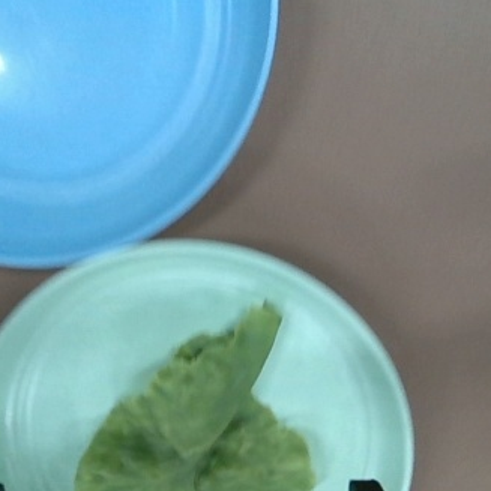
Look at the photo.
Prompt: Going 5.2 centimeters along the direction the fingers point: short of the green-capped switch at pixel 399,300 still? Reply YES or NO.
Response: This photo doesn't show any green-capped switch.

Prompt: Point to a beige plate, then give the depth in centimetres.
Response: I can't see the beige plate here.

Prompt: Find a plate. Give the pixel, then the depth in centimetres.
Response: 36,383, 27 centimeters

